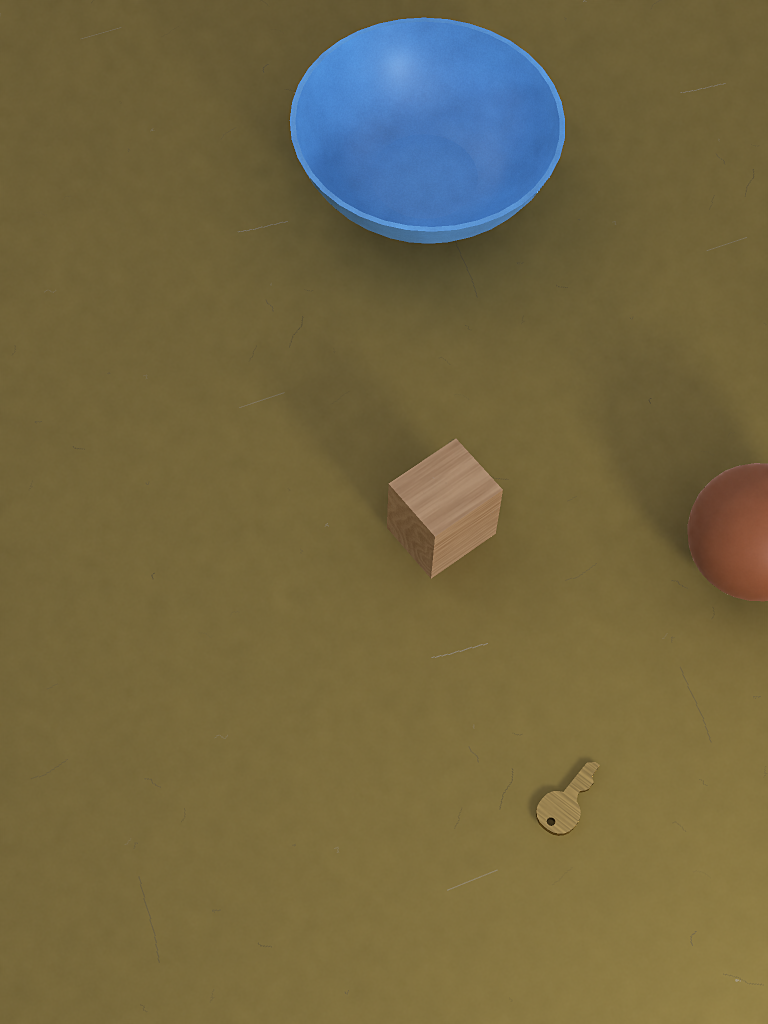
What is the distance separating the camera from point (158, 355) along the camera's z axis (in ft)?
2.923

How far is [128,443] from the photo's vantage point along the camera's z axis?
2.840 feet

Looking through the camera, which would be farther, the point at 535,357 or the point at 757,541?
the point at 535,357

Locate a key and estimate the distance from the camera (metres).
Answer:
(565, 803), 0.776 metres

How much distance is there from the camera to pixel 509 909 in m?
0.756

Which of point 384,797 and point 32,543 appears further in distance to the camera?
point 32,543

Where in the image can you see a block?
(443, 508)

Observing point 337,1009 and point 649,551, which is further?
point 649,551

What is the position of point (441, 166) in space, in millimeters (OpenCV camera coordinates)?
(33, -195, 949)

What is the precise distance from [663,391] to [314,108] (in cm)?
24.8

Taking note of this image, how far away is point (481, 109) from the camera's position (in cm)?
95.4

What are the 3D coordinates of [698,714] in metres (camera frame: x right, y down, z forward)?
(0.150, 0.097, 0.801)

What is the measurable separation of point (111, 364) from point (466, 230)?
20.0 cm

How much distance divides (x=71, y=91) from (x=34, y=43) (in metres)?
0.044

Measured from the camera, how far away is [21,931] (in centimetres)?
74.8

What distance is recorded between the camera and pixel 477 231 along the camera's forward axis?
882 mm

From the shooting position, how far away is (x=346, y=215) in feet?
2.910

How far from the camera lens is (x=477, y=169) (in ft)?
3.110

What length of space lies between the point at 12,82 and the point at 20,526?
11.53 inches
